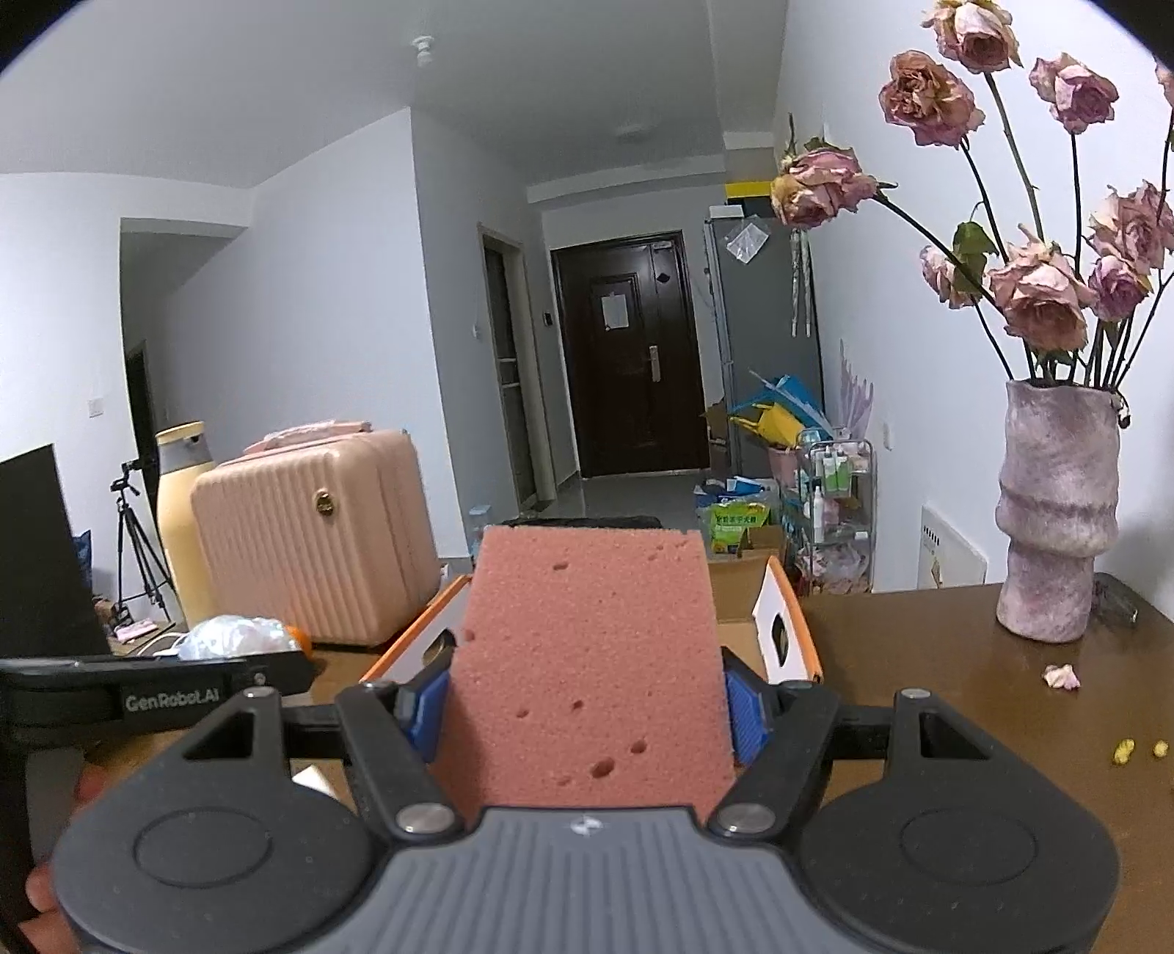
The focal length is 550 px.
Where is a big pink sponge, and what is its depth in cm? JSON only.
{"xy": [588, 687], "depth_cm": 11.6}
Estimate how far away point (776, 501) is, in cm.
262.9
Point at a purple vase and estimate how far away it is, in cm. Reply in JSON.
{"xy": [1057, 505], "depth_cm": 33.6}
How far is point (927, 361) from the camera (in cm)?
116.9
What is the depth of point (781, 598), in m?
0.45
